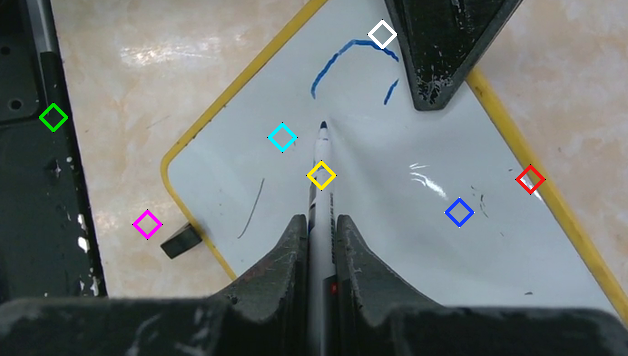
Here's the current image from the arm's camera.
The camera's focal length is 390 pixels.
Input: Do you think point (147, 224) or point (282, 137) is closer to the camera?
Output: point (282, 137)
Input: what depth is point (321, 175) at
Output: 15cm
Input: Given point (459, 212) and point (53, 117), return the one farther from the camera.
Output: point (53, 117)
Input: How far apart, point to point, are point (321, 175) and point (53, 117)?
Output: 25cm
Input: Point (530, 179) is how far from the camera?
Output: 15cm
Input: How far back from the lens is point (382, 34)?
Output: 16cm
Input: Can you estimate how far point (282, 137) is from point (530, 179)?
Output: 12cm
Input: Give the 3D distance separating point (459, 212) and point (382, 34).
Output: 8cm
